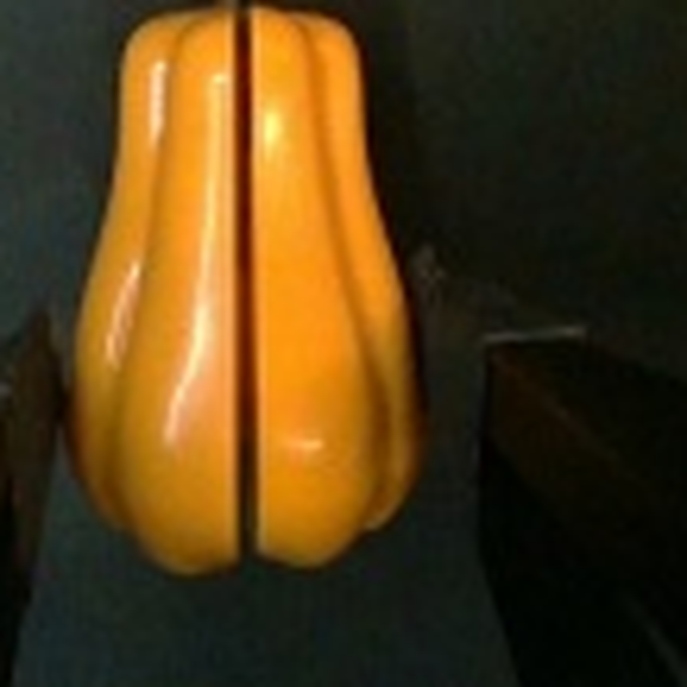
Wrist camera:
[request] How far away from the viewer does the spot at pixel <538, 154> sit, in m? Answer in JSON.
[reply] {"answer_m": 0.154}
[request] is the spot at pixel <349, 627> more distant from the lens than the spot at pixel <513, 22>
Answer in JSON.
[reply] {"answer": true}
[request] Depth estimate for the spot at pixel <406, 658>, please. (in m) Answer in JSON.
[reply] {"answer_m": 0.176}
[request] Verify: the spot at pixel <393, 652> has smaller depth from the camera than the spot at pixel <614, 47>. Answer in JSON.
[reply] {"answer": false}
[request] how about the spot at pixel <204, 633>, is it farther than 0.08 m from the camera
Answer in JSON.
[reply] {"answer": true}
[request] Please estimate how far the spot at pixel <538, 154> lies from the spot at pixel <204, 633>. (in m) Answer in JSON.
[reply] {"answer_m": 0.082}
[request] What's the spatial distance between the spot at pixel <393, 652> and the spot at pixel <406, 658>, in m? Answer in JSON.
[reply] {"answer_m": 0.002}
